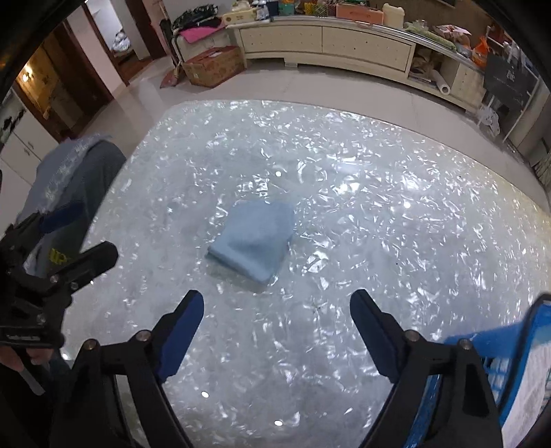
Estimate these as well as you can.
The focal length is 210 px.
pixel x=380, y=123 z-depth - 0.26 metres.
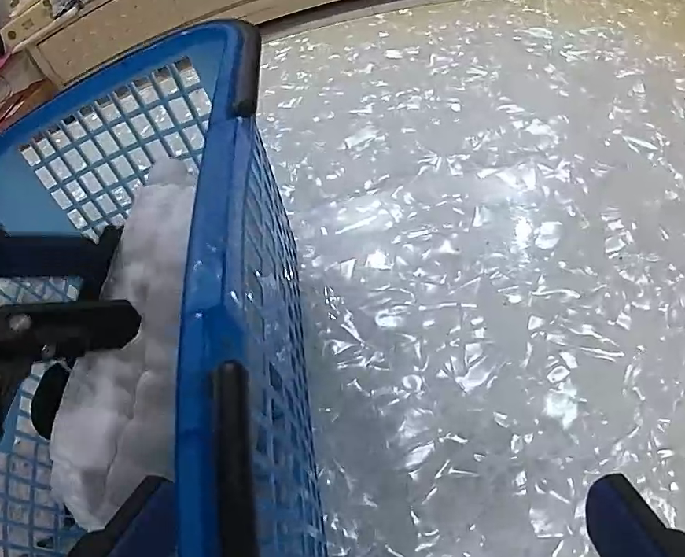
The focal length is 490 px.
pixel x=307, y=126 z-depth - 0.35 metres.
